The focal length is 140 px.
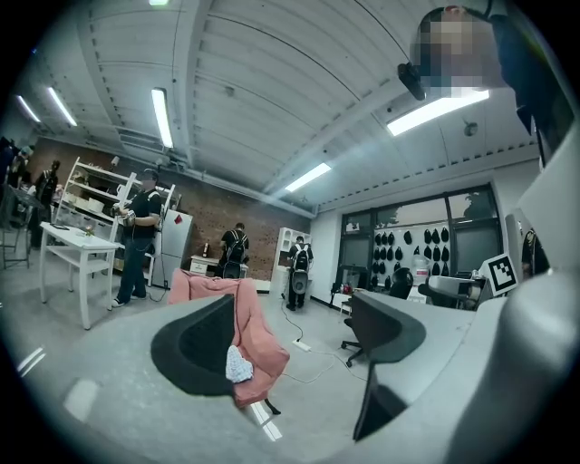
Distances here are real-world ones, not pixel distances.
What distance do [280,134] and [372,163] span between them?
1.727 meters

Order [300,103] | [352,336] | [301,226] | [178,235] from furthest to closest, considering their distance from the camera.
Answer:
[301,226] → [178,235] → [352,336] → [300,103]

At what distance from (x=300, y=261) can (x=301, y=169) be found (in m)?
1.979

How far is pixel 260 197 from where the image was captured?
11.886ft

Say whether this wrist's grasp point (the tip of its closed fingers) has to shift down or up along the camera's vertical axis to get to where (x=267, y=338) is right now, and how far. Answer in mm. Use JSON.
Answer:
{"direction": "down", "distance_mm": 601}

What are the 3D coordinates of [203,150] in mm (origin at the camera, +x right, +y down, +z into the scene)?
(-2001, -1693, 2461)

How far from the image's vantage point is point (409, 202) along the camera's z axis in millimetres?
2581

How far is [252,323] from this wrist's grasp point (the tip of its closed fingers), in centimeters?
96.1

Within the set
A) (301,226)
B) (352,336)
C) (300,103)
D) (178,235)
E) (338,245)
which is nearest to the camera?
(300,103)

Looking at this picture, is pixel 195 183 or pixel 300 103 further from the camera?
pixel 195 183

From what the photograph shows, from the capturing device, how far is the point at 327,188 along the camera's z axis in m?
3.409

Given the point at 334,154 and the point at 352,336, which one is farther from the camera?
the point at 334,154

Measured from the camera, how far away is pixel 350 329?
2002 millimetres

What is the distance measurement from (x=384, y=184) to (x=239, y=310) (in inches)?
136.88

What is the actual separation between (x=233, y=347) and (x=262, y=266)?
314.0cm

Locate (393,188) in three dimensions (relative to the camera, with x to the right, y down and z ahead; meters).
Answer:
(2.161, -0.860, 2.537)

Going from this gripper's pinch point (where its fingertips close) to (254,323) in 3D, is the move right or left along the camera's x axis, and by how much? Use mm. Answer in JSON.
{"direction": "left", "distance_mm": 279}

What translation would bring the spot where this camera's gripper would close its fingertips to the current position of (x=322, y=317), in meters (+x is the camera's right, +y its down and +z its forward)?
(0.564, 1.802, 2.376)

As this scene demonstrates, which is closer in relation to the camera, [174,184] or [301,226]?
[174,184]

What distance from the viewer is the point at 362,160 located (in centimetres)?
222.8

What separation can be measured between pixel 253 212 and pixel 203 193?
1.435 m

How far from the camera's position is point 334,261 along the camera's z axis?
3.700 m

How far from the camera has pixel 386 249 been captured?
278.1 cm

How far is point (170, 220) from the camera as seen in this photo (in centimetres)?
215.6

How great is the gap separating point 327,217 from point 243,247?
9.191 ft

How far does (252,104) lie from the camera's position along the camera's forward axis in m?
1.476

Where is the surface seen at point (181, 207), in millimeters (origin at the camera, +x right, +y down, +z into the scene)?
(-2747, -501, 2774)
